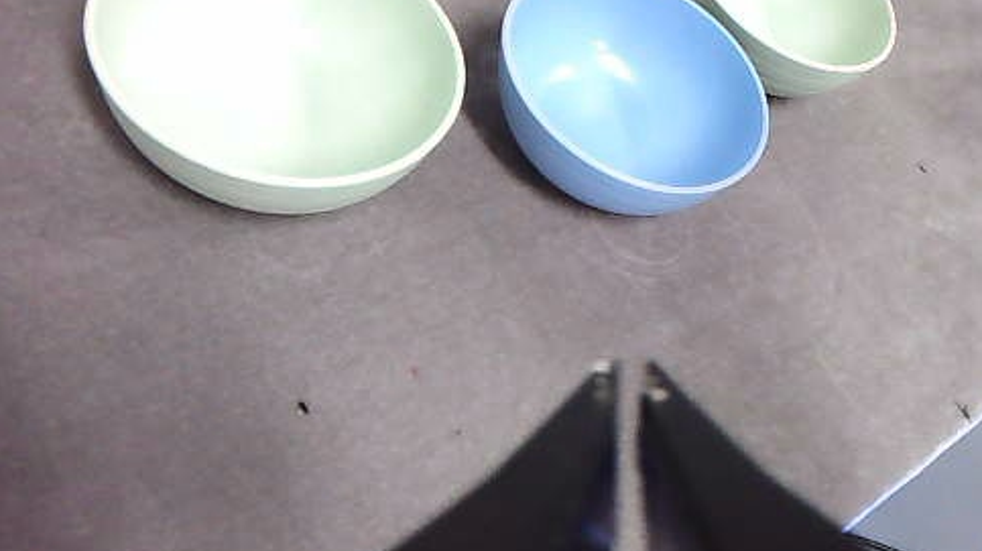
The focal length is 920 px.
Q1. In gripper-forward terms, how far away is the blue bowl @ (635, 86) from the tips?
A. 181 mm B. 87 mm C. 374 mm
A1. C

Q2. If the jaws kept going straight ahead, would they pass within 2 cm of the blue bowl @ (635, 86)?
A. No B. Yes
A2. A

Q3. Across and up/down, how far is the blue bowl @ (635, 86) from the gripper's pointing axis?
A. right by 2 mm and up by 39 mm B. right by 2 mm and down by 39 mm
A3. B

